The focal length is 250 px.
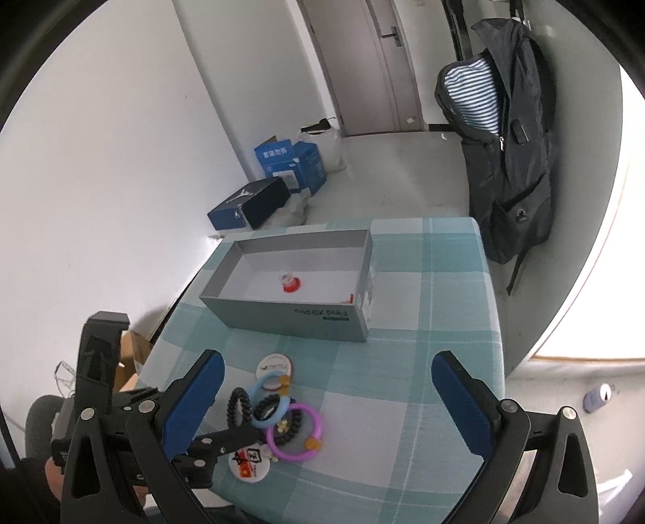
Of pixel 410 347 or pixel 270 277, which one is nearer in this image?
pixel 410 347

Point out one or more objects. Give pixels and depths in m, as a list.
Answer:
- dark shoe box (250, 205): 1.016 m
- grey box (290, 318): 0.232 m
- dark backpack (504, 161): 0.298 m

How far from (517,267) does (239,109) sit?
5.107 ft

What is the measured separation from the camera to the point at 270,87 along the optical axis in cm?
133.0

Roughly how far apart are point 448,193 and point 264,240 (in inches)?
44.85

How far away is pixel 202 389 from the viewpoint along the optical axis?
0.264 feet

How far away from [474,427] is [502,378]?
148 mm

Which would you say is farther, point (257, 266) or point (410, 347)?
point (257, 266)

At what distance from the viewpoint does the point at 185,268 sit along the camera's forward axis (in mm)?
1026

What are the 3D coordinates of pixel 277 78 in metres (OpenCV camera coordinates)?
(-0.383, -1.499, 1.372)

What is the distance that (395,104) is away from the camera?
6.048ft

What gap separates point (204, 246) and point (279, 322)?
3.466 ft

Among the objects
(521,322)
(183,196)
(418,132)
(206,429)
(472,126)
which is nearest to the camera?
(206,429)

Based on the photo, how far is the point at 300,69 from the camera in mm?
1578

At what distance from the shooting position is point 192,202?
3.329ft

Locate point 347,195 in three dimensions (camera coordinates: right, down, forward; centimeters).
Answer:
(10.3, -47.3, 133.7)

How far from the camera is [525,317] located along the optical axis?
43.6 cm

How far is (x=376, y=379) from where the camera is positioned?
0.205 meters
